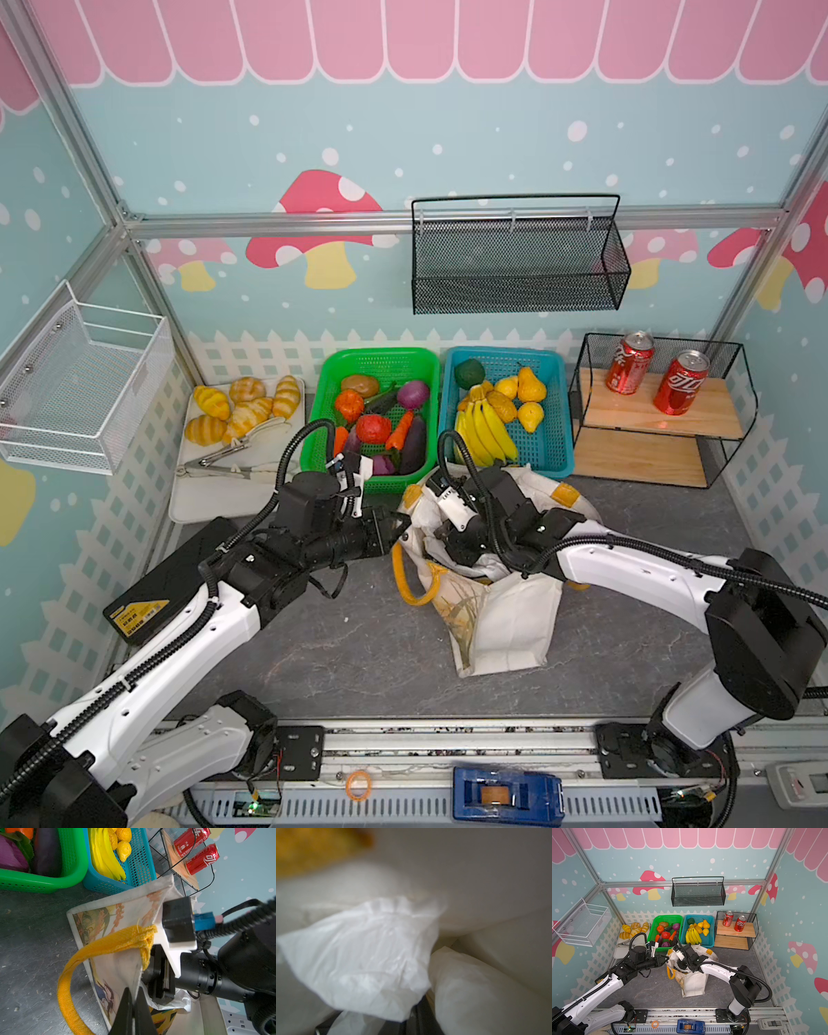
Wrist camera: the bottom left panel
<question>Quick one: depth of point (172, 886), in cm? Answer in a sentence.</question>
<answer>Point (172, 886) sits 10.0 cm from the camera.</answer>
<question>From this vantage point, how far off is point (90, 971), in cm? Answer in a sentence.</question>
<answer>From the lens, point (90, 971) is about 27.7 cm away.</answer>
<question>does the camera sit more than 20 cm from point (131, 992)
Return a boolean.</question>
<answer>False</answer>
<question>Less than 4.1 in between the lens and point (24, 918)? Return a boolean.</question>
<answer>False</answer>
